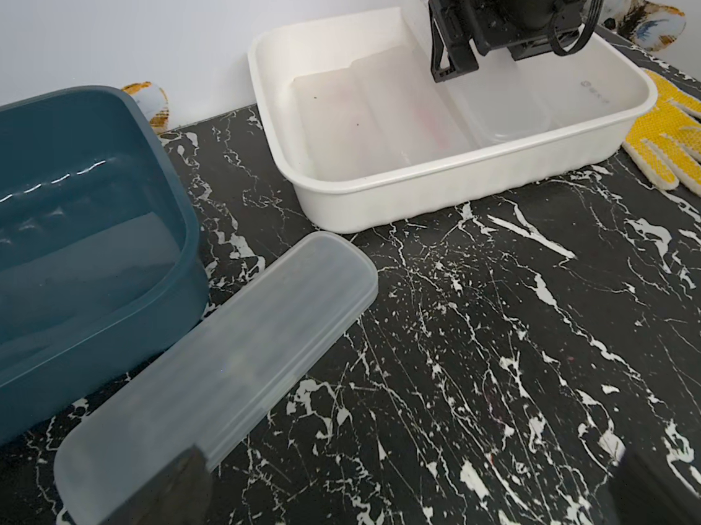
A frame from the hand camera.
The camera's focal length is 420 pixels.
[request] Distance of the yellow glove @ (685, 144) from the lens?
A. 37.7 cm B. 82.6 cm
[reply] A
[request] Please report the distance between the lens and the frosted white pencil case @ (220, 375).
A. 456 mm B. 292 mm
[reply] B
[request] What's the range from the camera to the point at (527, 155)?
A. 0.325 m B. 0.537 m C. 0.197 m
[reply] A
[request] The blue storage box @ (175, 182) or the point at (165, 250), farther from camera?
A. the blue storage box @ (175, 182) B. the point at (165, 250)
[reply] B
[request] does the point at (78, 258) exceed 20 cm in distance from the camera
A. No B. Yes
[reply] B
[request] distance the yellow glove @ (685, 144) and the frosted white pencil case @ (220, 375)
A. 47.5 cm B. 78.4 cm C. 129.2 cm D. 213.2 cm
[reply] A
